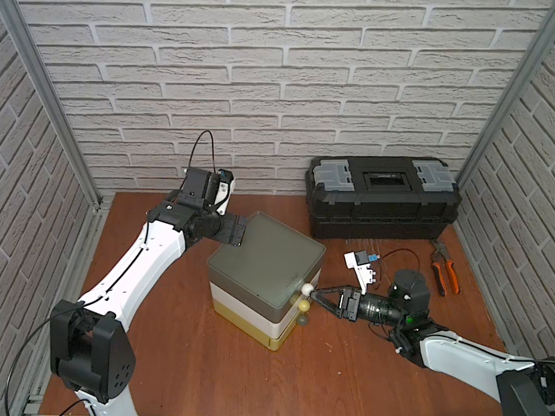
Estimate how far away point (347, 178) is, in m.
1.04
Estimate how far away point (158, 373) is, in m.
0.87
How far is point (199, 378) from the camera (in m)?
0.87
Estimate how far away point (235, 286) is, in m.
0.78
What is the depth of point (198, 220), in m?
0.61
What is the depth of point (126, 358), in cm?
49.3
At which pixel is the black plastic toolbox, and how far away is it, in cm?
(408, 180), 104.3 cm
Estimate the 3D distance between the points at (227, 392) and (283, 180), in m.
0.67
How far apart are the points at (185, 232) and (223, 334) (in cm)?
42.5
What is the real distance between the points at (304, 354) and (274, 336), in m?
0.11
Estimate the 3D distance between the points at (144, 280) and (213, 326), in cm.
46.6
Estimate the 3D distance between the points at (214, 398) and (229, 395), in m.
0.03
